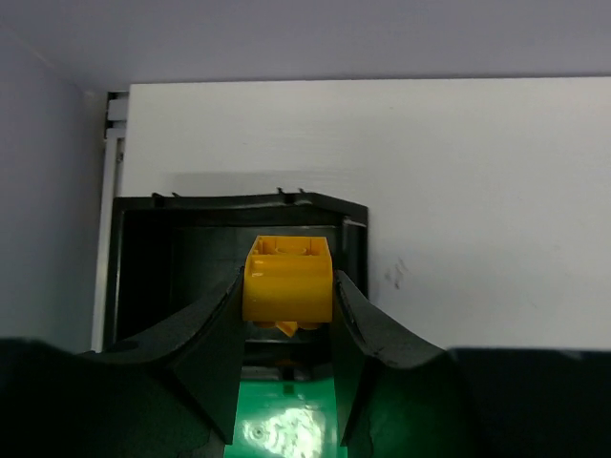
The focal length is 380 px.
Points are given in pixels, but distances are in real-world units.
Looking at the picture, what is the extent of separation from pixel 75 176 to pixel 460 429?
0.396 m

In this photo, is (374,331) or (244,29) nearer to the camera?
(374,331)

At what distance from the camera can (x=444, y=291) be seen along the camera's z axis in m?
0.306

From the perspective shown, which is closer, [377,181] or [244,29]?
[244,29]

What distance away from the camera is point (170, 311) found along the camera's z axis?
0.319 m

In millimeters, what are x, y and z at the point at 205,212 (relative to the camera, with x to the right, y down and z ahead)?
(-69, -13, 261)

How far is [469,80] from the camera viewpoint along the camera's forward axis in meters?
0.325

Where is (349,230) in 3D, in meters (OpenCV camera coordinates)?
(0.034, -0.001, 0.276)

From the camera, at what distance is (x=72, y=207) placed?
34.5 cm

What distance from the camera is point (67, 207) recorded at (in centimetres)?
33.8

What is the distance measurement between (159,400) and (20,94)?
33.5 centimetres

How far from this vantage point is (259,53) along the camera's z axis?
30.7 centimetres

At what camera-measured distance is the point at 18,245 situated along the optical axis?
0.290 metres

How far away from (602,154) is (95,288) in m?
0.467

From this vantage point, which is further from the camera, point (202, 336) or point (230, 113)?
point (230, 113)

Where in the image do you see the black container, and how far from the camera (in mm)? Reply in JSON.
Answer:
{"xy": [142, 248], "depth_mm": 277}

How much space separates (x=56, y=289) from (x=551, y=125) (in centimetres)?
45.3

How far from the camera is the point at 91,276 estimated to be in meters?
0.359

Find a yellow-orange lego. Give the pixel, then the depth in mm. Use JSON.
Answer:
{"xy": [285, 272], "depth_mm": 129}
